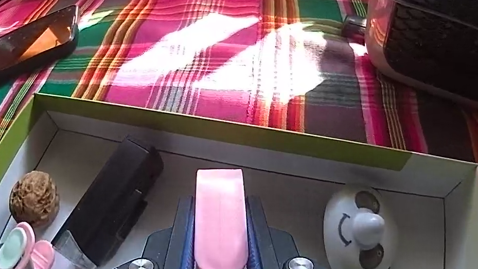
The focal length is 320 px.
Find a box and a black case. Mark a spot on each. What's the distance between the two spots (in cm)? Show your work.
Box: pixel (460, 244), depth ≈ 10.3 cm
Black case: pixel (116, 203), depth ≈ 12.9 cm
Difference in the image plane ≈ 15.4 cm
Depth difference = 12.9 − 10.3 = 2.6 cm
Distance = √(difference in the image plane² + depth difference²) = √(15.4² + 2.6²) = 15.6 cm
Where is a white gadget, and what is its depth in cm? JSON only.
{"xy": [357, 234], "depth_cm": 10.8}
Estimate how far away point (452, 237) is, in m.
0.112
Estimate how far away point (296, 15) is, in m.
0.235
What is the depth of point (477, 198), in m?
0.099
